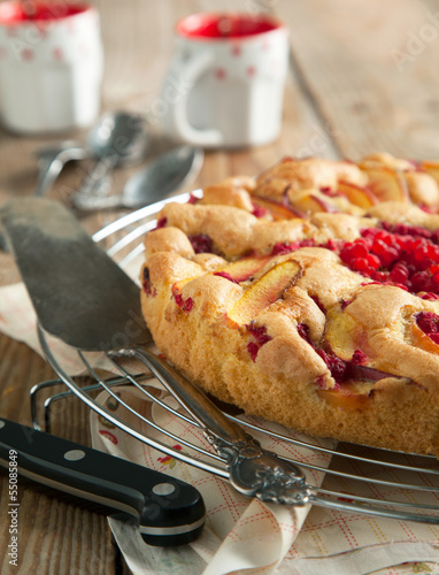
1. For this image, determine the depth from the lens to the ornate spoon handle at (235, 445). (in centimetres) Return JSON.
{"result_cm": 47.2}
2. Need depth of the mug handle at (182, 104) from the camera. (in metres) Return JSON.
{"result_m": 0.751}
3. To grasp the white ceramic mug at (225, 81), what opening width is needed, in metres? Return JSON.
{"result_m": 0.083}
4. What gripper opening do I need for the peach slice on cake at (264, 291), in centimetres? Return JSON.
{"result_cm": 1.3}
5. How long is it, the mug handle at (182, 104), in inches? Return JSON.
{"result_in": 2.4}
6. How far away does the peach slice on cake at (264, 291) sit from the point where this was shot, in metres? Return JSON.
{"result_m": 0.510}
